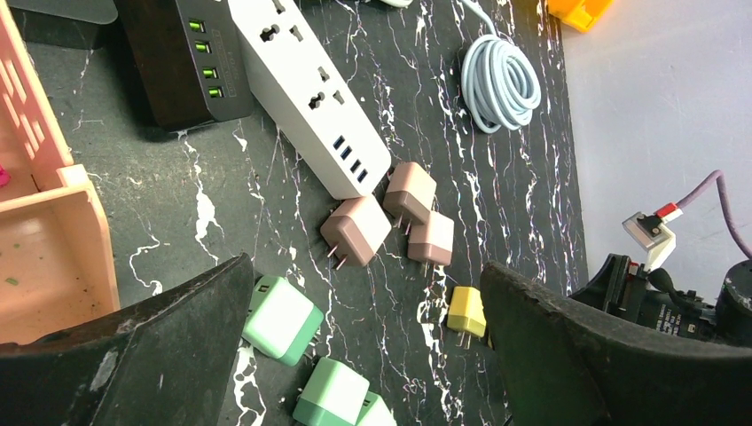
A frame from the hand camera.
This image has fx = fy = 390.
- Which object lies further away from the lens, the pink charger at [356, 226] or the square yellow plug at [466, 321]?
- the square yellow plug
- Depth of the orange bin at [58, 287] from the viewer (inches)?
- 7.1 inches
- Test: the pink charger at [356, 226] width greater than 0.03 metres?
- yep
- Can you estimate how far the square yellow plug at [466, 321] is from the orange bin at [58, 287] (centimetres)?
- 33.3 centimetres
